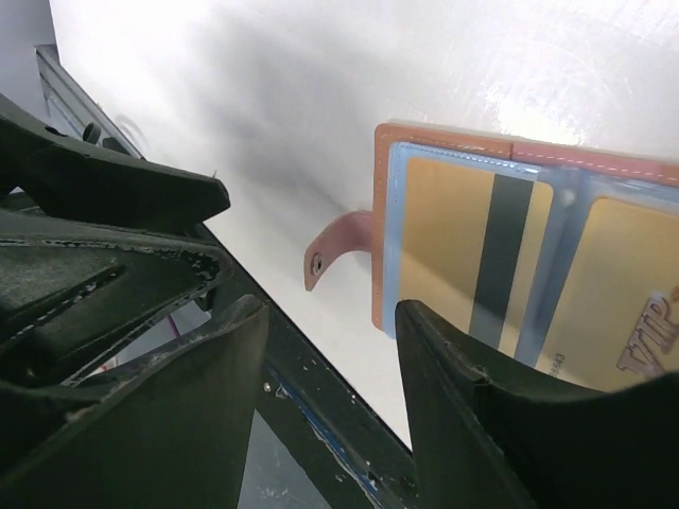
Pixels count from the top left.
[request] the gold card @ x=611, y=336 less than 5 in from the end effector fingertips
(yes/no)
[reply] Yes
